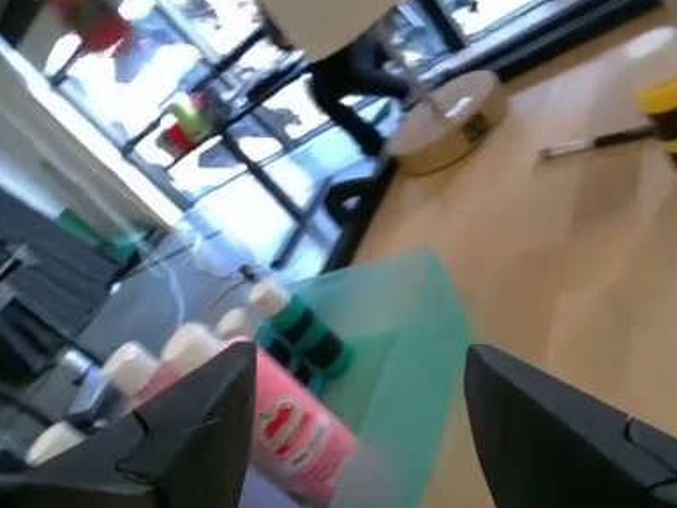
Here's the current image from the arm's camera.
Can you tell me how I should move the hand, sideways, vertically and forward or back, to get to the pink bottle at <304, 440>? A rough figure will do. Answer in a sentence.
Your fingertips get to the pink bottle at <304, 440> if you move the hand 12 millimetres to the left, 140 millimetres down and 166 millimetres forward.
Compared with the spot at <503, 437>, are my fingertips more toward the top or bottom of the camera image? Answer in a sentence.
The fingertips are closer to the top edge than the spot at <503, 437>.
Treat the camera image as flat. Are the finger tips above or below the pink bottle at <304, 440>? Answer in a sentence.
The finger tips appear above the pink bottle at <304, 440> in the camera image.
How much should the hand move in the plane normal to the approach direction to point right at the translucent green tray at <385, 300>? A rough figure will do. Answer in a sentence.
In the gripper's frame, pointing the fingers straight at the translucent green tray at <385, 300> calls for a shift of 50 millimetres to the right and 121 millimetres down.
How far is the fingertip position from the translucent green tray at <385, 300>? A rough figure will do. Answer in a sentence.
Right now, the translucent green tray at <385, 300> is 343 millimetres from the gripper tips.
